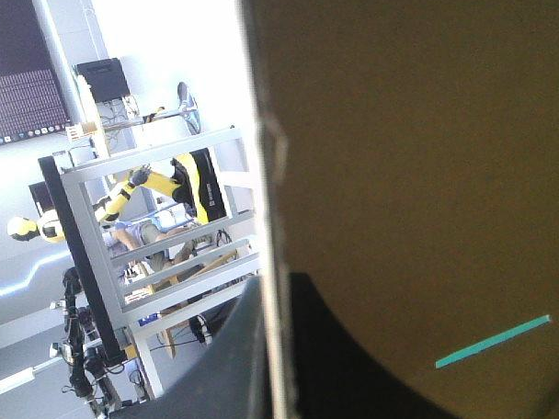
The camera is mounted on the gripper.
The estimated distance from the white-barred metal rack near x=150, y=151 to pixel x=178, y=368 is 118 cm.
Between pixel x=119, y=141 and the white-barred metal rack near x=150, y=151, the greater distance from the camera belongs to pixel x=119, y=141.
When pixel x=219, y=205 and pixel x=178, y=368 are compared by camera distance, the farther is pixel x=219, y=205.
Given pixel x=319, y=354 and pixel x=96, y=65, the farther one from the lens is pixel x=96, y=65.
Pixel x=375, y=413 and pixel x=7, y=161 differ in depth, and the closer of them is pixel x=375, y=413.
